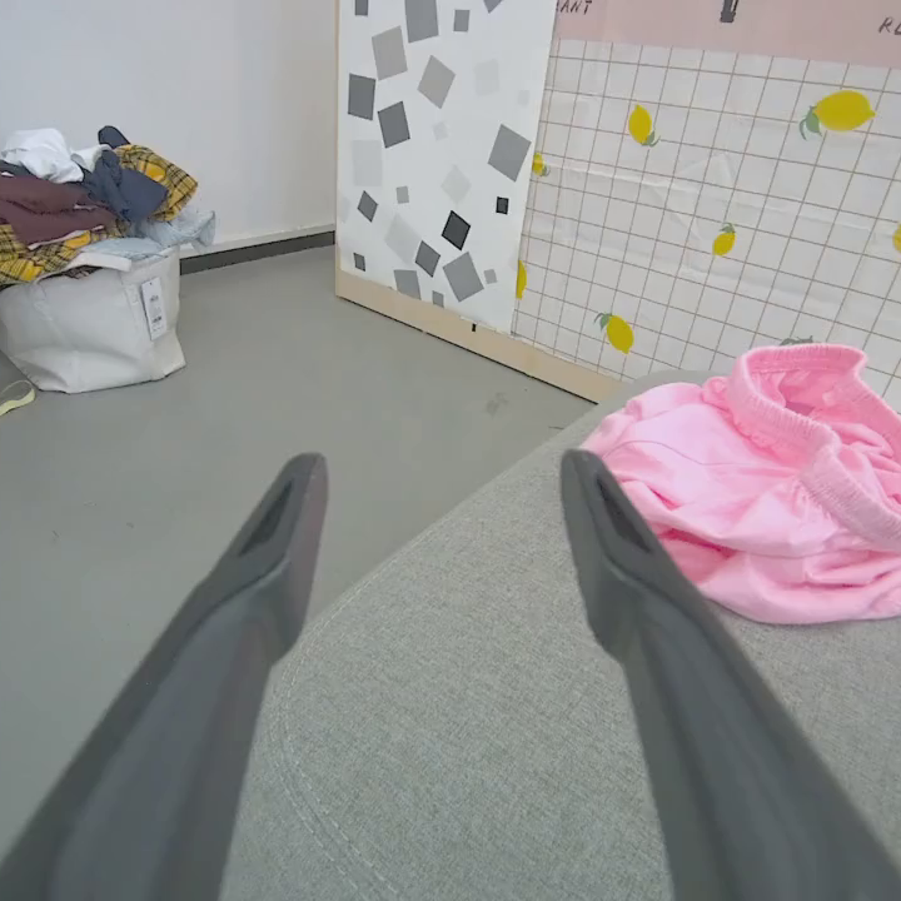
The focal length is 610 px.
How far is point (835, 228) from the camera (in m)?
0.86
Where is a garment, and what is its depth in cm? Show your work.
Location: (768, 467)
Edges: (710, 379), (863, 618)
Apparent size = √((863 − 710)² + (618 − 379)²) = 284 px
Real size ≈ 14.9 cm
Distance from the camera = focal length × real size ÷ apparent size = 610 × 14.9 ÷ 284 = 32.0 cm
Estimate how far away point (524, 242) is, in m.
1.21
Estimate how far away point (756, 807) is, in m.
0.06
